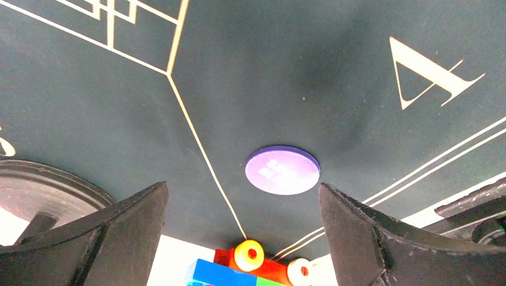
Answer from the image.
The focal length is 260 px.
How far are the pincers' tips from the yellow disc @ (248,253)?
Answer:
about 132 millimeters
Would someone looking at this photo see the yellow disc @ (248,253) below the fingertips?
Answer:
yes
